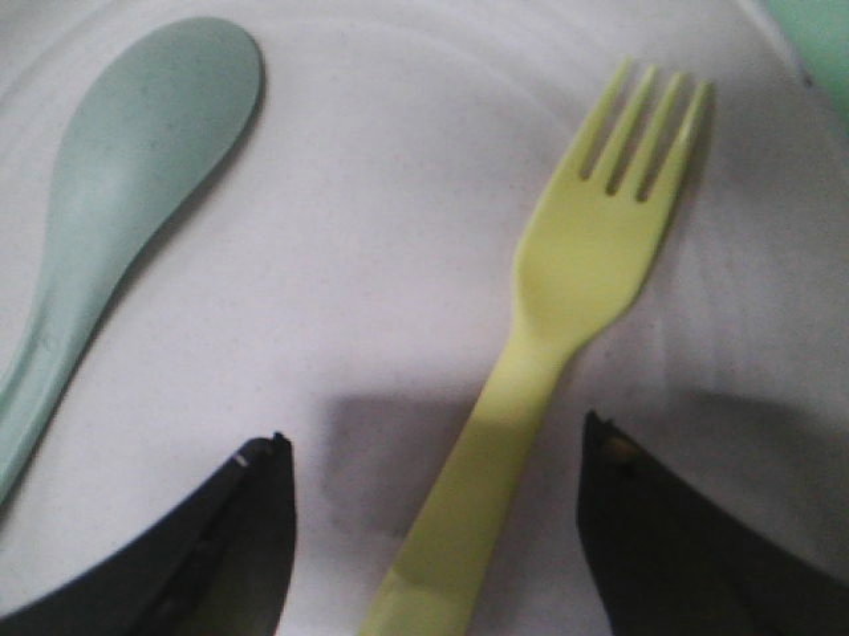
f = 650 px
Q: Is the target, the sage-green spoon-like utensil @ (x=169, y=106), left or right of where the fingers are? Reply in plain English.
A: Horizontally, the sage-green spoon-like utensil @ (x=169, y=106) is offset from the gripper to the left.
Q: Robot, how far forward along the gripper's axis is the sage-green spoon-like utensil @ (x=169, y=106) from your fingertips? (Unit: cm) Reply in plain English.
A: The forward offset of the sage-green spoon-like utensil @ (x=169, y=106) from the gripper's fingertips along the gripper's axis is 4.5 centimetres.
